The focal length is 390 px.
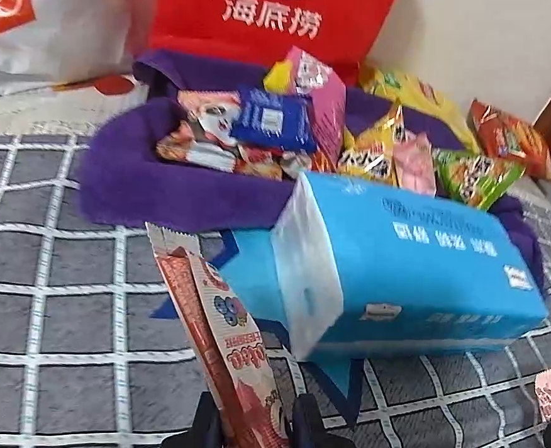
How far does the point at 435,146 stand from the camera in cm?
41.3

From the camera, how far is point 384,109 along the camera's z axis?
413 mm

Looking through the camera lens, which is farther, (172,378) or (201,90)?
(201,90)

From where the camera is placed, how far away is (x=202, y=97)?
0.935 ft

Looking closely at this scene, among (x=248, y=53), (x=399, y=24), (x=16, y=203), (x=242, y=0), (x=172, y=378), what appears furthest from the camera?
(x=399, y=24)

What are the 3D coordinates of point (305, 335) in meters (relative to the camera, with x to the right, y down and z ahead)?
(0.014, 0.053, 0.178)

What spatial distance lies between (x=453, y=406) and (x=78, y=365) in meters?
0.200

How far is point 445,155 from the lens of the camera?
1.022 feet

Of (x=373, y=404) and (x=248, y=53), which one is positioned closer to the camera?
(x=373, y=404)

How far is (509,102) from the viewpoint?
0.589 metres

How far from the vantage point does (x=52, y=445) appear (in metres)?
0.116

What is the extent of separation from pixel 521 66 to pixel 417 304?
614 mm

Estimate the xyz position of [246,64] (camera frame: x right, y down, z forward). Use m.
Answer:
(-0.027, -0.162, 0.366)

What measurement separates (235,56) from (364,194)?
0.251m

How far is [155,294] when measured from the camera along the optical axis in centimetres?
18.7

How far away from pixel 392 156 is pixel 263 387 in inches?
9.15

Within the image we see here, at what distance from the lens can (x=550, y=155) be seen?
2.044 feet

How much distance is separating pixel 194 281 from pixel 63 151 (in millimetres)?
187

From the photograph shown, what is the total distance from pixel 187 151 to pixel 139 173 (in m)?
0.046

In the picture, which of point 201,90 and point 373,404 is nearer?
point 373,404

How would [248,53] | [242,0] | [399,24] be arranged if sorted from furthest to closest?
[399,24], [248,53], [242,0]

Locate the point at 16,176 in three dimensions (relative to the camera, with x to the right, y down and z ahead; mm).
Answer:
(-168, -40, 213)

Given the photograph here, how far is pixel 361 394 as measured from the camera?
179 mm
